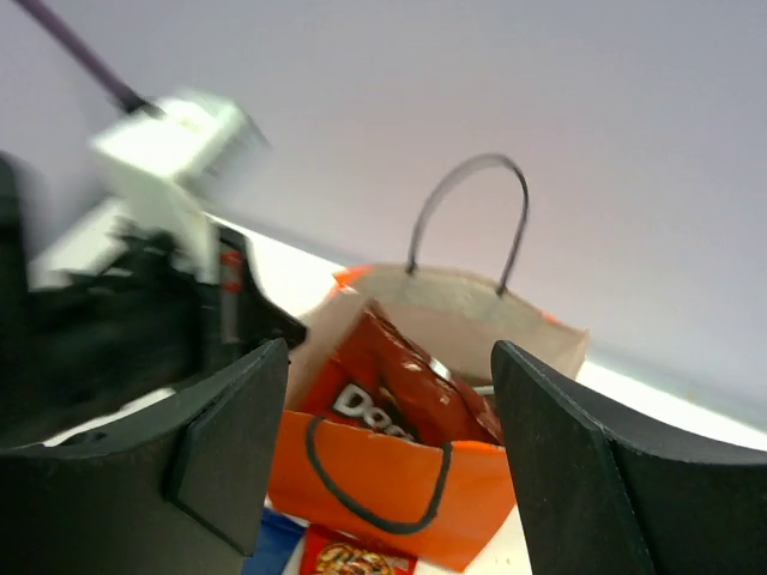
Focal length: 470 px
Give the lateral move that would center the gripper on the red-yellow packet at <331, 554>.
Left 5.8 cm
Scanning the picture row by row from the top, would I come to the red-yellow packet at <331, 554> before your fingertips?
No
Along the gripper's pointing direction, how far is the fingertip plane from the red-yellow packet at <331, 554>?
1.5 cm
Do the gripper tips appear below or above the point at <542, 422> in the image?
Above
